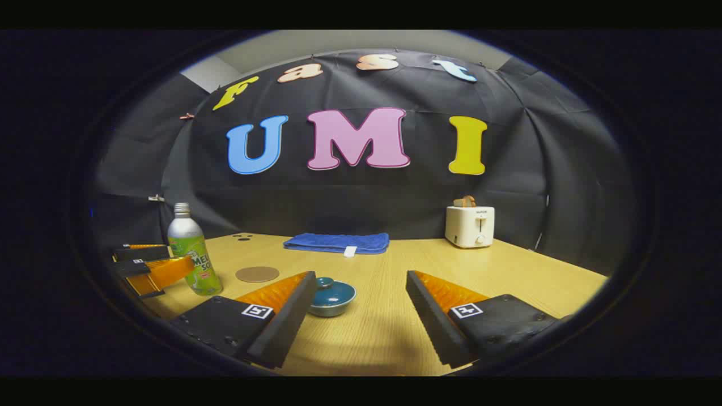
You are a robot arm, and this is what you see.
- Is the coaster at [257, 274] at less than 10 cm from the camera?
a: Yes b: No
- b
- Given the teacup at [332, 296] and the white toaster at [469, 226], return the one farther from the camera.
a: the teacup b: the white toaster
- b
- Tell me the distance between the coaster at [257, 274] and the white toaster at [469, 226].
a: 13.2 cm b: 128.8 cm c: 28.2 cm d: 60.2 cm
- d
